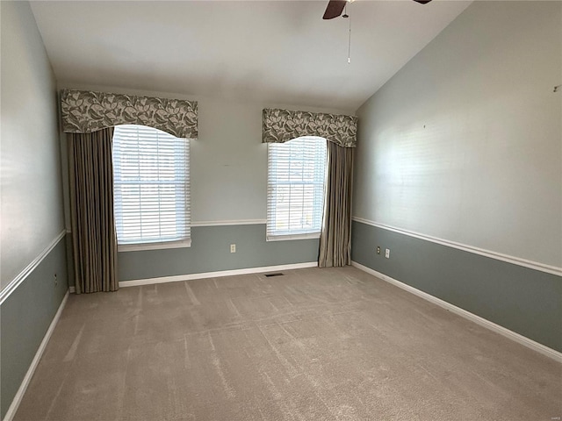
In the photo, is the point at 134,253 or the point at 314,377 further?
the point at 134,253

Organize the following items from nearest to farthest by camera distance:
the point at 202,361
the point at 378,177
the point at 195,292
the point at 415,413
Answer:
the point at 415,413, the point at 202,361, the point at 195,292, the point at 378,177

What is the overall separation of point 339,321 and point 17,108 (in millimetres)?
2975

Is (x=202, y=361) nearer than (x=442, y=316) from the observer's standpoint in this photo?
Yes

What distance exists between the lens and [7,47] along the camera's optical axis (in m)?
1.87

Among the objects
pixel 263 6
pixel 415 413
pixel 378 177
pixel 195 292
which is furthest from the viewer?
pixel 378 177

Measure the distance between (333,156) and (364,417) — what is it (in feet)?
11.1

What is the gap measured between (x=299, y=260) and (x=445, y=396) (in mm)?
2808

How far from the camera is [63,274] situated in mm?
3312

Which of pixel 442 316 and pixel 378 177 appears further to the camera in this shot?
pixel 378 177

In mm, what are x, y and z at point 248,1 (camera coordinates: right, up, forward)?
(-276, 1758, 2650)

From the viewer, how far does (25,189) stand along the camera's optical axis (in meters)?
2.12

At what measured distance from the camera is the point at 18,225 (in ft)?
6.40

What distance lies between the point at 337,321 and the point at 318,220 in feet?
6.37

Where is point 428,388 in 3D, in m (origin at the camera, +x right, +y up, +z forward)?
(0.95, -1.16, 2.05)

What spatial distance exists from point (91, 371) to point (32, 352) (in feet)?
1.38

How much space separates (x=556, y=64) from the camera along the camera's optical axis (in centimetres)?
238

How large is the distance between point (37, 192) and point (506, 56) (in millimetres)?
4002

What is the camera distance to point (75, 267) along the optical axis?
137 inches

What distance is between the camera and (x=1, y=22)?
177cm

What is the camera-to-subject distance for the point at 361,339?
2658mm

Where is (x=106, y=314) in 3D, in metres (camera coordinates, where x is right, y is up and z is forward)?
(-1.68, -1.01, 3.05)

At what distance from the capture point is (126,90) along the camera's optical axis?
3.59 metres
